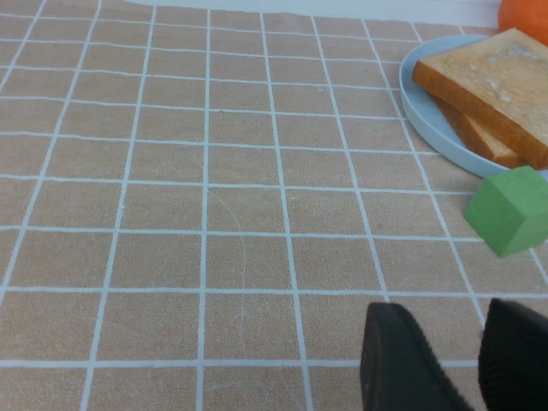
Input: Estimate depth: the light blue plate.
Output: Depth: 35.1 centimetres.
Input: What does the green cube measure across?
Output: Just about 5.1 centimetres.
